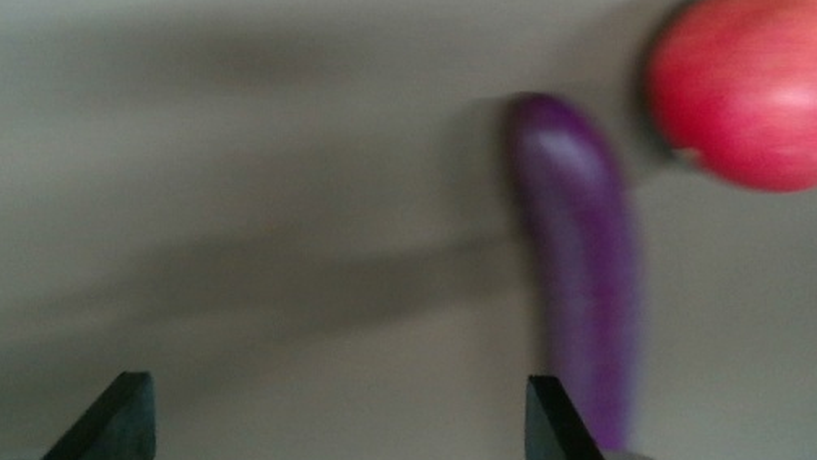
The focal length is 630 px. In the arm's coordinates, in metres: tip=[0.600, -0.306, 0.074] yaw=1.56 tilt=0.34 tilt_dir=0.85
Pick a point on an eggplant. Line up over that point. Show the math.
Eggplant: pixel (569, 187)
Spot straight below the gripper: (298, 252)
Offset right in the picture ≈ 0.096 m
Offset up in the picture ≈ 0.026 m
Picture right, in the arm's axes = (cos(yaw), sin(yaw)) = (cos(1.56), sin(1.56)) = (0.011, 1.000)
Picture up, in the arm's axes = (-sin(yaw), cos(yaw)) = (-1.000, 0.011)
Move = offset right * picture right + offset up * picture up = 0.096 * (0.011, 1.000) + 0.026 * (-1.000, 0.011) = (-0.025, 0.096) m
Goal = tip + move = (0.600, -0.306) + (-0.025, 0.096) = (0.575, -0.210) m
Distance to move = sqrt((-0.025)^2 + 0.096^2) = 0.099 m
Lined up to begin with (within 0.02 m)? 0.099 >= 0.02, so no
